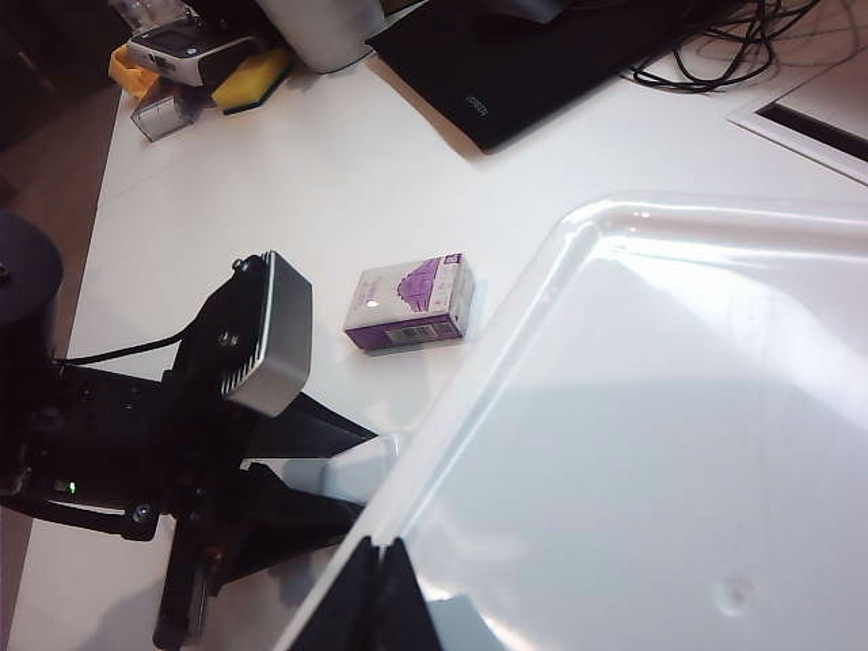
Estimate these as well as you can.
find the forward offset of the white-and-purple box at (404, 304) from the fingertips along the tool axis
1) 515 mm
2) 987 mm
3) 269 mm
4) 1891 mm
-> 3
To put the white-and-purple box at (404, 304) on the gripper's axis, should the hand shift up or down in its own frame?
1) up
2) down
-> 2
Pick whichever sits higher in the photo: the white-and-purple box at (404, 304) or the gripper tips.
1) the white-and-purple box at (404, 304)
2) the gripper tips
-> 1
